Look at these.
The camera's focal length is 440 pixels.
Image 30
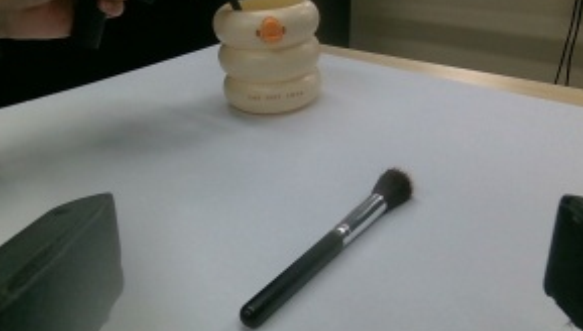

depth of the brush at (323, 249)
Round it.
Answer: The depth is 24 cm.
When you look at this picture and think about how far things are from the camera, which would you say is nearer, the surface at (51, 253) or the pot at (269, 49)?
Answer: The surface at (51, 253) is nearer.
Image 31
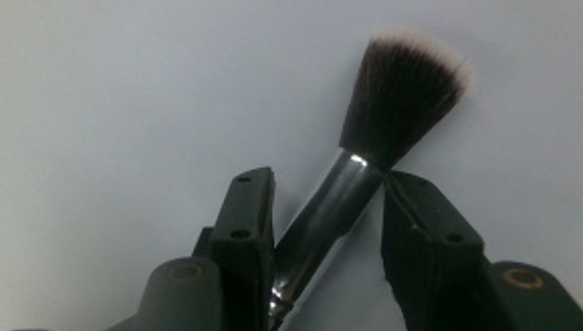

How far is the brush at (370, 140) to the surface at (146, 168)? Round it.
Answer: Roughly 6 cm in a straight line.
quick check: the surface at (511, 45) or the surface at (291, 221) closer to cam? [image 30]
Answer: The surface at (291, 221) is closer.
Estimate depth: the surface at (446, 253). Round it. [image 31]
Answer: Looks like 7 cm.
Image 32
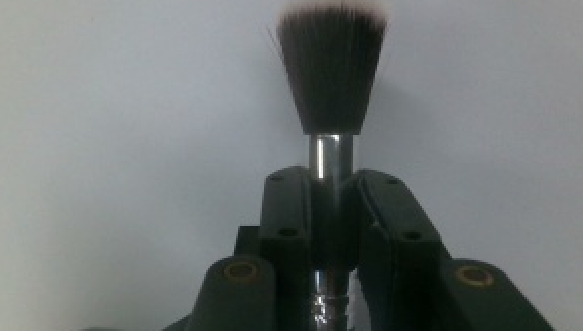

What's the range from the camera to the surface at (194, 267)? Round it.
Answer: Somewhere near 13 cm.
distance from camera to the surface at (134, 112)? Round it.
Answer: The surface at (134, 112) sits about 14 cm away.
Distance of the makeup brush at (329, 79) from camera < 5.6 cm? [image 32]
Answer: No
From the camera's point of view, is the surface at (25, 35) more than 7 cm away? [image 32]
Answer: Yes
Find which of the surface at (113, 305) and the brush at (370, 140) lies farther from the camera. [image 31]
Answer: The surface at (113, 305) is further.
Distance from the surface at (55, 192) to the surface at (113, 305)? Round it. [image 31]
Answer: Roughly 4 cm.
